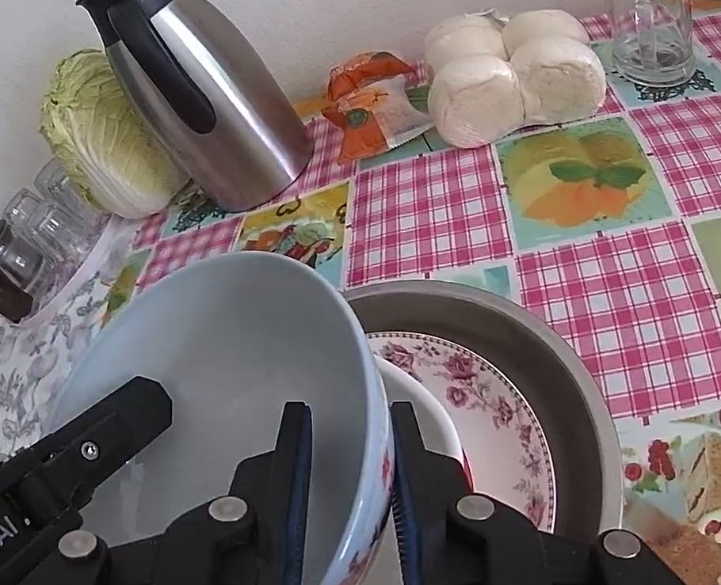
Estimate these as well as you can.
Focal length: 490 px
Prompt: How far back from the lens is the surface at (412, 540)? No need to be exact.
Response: 7 cm

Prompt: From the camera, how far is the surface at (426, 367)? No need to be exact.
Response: 25 cm

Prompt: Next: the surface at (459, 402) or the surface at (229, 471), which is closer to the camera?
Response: The surface at (229, 471)

